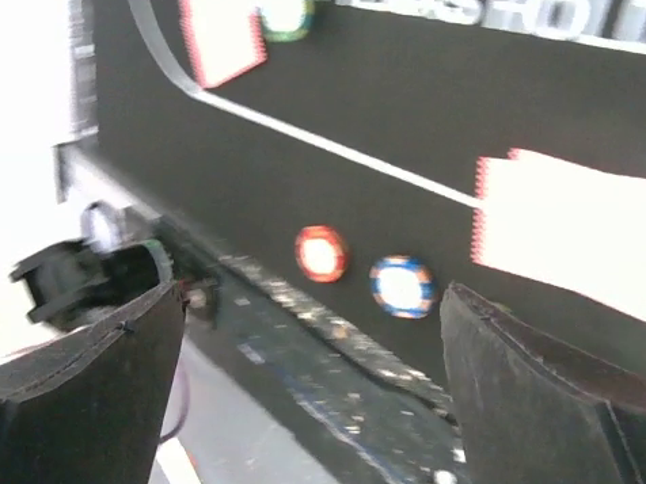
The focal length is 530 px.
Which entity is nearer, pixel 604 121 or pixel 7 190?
pixel 604 121

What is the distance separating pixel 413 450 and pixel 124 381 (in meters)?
0.34

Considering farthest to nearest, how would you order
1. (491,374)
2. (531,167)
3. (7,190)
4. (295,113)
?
(7,190)
(295,113)
(531,167)
(491,374)

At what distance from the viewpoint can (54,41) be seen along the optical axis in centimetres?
68.6

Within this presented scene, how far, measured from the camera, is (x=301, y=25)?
0.34m

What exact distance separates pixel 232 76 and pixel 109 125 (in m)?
0.27

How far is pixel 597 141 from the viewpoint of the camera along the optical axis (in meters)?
0.25

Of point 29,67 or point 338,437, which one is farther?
point 29,67

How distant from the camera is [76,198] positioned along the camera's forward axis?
772 millimetres

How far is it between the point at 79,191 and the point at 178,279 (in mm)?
274

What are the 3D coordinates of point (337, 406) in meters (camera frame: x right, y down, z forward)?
(0.012, 0.137, 0.451)

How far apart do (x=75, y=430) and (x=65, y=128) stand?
75.7 cm

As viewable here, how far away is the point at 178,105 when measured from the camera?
509mm

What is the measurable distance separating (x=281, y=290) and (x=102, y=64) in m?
0.36

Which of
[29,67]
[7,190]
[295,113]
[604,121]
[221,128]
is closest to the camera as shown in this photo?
[604,121]

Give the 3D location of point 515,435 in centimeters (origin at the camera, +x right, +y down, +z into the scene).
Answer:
(3.4, 3.4, 9.5)

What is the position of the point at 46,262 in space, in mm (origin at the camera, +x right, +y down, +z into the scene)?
(-264, 19, 503)

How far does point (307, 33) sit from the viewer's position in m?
0.37

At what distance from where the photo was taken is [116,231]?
2.235ft

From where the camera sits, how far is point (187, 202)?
1.779 feet

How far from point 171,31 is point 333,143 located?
22.4 centimetres

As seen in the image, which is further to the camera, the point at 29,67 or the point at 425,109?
the point at 29,67

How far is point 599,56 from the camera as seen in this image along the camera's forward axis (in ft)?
0.79
